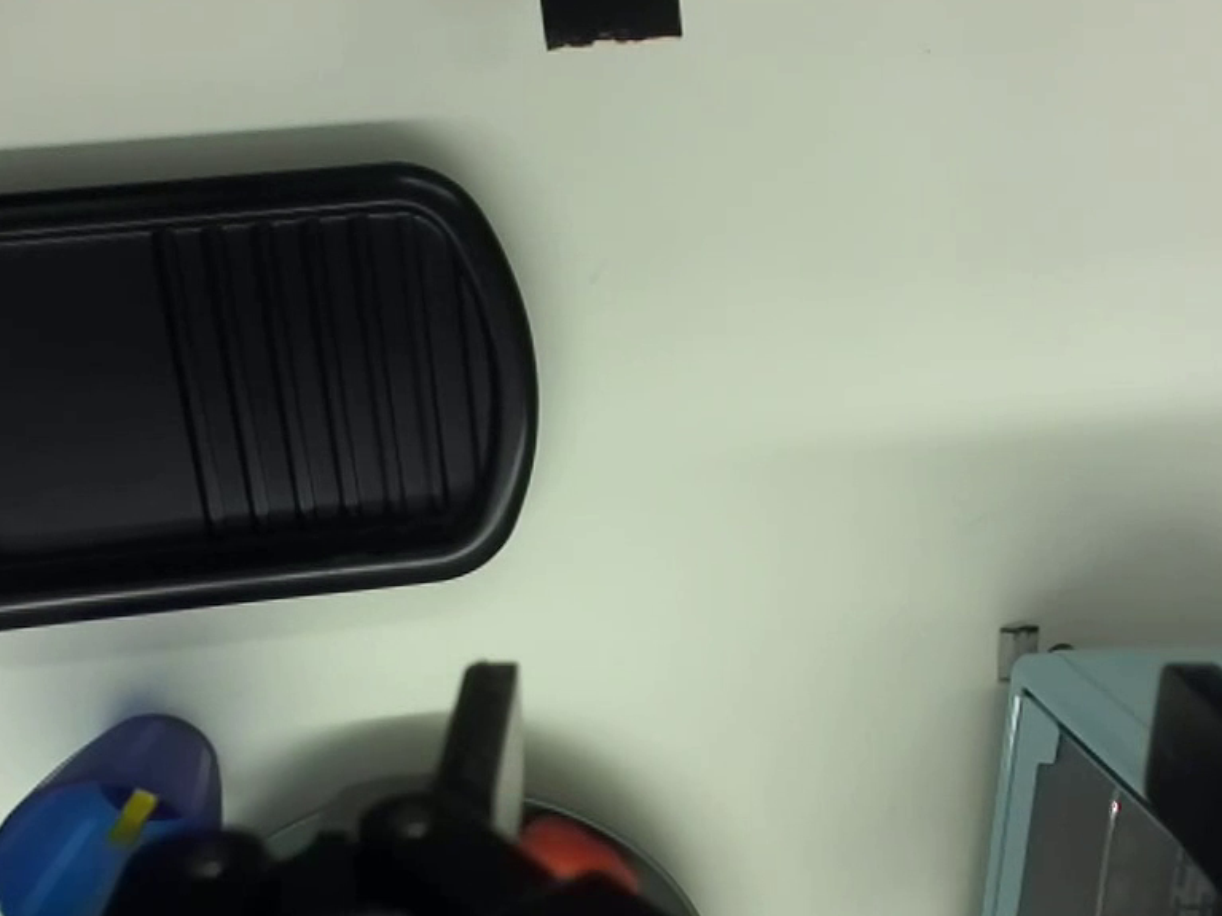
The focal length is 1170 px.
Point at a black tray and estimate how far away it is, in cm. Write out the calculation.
Pixel: (163, 394)
Edge pixels: (146, 187), (179, 605)
Span in pixels = sqrt((179 - 146)**2 + (605 - 187)**2) = 419 px
Real span ~ 15.3 cm
Depth = focal length * real span / span in pixels = 1170 * 15.3 / 419 = 42.7 cm
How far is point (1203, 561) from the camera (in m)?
0.53
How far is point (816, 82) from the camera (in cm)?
44.6
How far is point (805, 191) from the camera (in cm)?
45.8
